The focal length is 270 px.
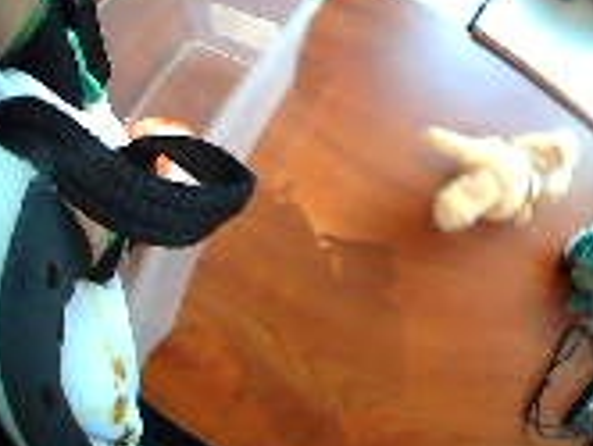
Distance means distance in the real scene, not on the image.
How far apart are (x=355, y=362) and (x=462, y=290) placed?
0.418 ft

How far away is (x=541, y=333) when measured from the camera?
0.219m

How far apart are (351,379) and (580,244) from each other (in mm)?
292

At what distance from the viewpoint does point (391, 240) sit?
0.257m

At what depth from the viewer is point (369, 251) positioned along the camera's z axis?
25.8 cm

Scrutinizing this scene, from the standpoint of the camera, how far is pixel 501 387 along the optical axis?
21.8 centimetres

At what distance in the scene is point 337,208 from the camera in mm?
269

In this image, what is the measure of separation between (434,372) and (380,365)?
0.178ft

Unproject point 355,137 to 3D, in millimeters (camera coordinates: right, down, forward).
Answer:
(60, -92, 278)

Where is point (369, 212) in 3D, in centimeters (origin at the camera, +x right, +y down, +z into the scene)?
(7.1, -1.0, 26.4)

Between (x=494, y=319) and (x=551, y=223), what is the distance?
0.486 ft

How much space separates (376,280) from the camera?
25.3cm

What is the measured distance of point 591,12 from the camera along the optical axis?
9.17 inches

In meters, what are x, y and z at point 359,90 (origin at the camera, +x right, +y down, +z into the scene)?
(0.065, -0.153, 0.286)

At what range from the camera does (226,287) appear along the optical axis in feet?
0.878

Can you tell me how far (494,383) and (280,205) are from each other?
0.292 metres

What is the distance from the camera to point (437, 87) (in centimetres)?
27.4

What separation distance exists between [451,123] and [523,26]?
28.9 centimetres
